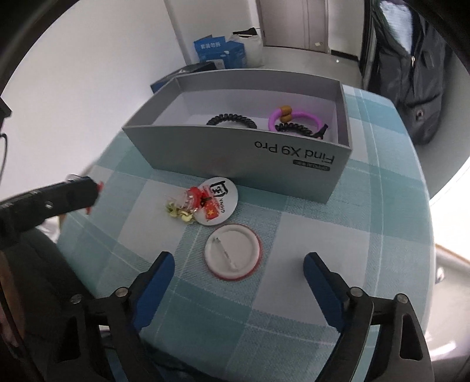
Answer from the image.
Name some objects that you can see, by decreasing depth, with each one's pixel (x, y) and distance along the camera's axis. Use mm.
- blue cardboard box: [230, 54], 947 mm
- black coiled hair tie: [248, 122], 179 mm
- black coiled hair tie: [301, 129], 166 mm
- round pin badge: [222, 202], 140 mm
- round pin badge: [233, 252], 127 mm
- grey cardboard box: [170, 130], 116 mm

